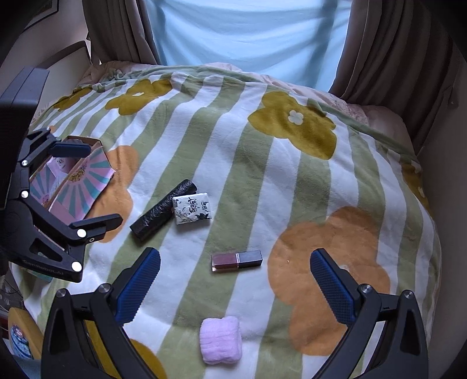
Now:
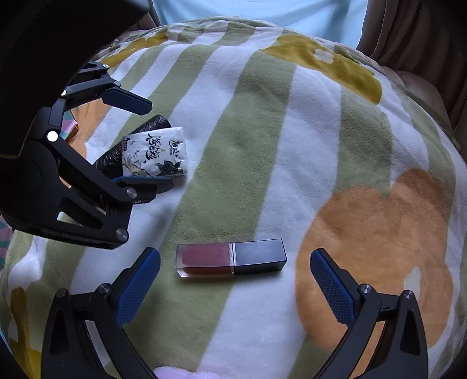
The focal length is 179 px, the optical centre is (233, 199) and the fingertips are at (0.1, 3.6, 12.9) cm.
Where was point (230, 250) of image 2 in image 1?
[236, 256]
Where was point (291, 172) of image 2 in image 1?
[265, 216]
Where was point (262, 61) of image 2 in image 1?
[250, 136]
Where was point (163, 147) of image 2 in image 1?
[198, 206]
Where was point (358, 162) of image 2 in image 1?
[304, 207]
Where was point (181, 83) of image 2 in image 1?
[195, 149]
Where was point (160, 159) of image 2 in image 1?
[197, 212]
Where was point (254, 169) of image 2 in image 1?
[246, 216]
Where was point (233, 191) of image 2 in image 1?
[235, 227]
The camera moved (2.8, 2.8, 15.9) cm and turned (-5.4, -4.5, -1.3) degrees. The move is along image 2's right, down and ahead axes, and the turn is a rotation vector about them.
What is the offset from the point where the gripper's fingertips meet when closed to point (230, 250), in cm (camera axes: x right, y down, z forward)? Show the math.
Same point in image 1: (236, 256)
Lens distortion: small
With the camera's turn undone = (236, 256) rotated by (5.4, 4.5, 1.3) degrees = (249, 238)
Shift in x = 249 - 230 = 19 px
Pixels from centre = 249 - 233 = 16 px
Depth = (focal length × move right - pixels from centre × move ahead) / shift = (179 × 2.8 - 16 × 15.9) / 19 = (501.2 - 254.4) / 19 = 246.8 / 19 = 13.0 cm
Right of the camera = (x - centre x) × depth / focal length = (230 - 233) × 13.0 / 179 = -0.2 cm
Down from the camera = (y - centre y) × depth / focal length = (250 - 199) × 13.0 / 179 = 3.7 cm
Offset = (right, down, depth) - fingertips = (-0.2, 3.7, 13.0) - (0.1, 3.6, 12.9) = (-0.3, 0.1, 0.1) cm
Would the fingertips close on that exact spot? yes
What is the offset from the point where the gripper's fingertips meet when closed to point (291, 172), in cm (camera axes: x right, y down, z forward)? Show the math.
Same point in image 1: (265, 216)
Lens distortion: small
With the camera's turn undone = (265, 216) rotated by (5.4, 4.5, 1.3) degrees = (279, 200)
Shift in y = 200 - 172 = 28 px
Pixels from centre = 200 - 199 = 1 px
Depth = (focal length × move down - pixels from centre × move ahead) / shift = (179 × 2.8 - 1 × 15.9) / 28 = (501.2 - 15.9) / 28 = 485.3 / 28 = 17.3 cm
Right of the camera ≈ 5.9 cm
Down from the camera ≈ -2.8 cm
Offset = (right, down, depth) - fingertips = (5.9, -2.8, 17.3) - (0.1, 3.6, 12.9) = (5.8, -6.4, 4.4) cm
Would the fingertips close on that exact spot? no
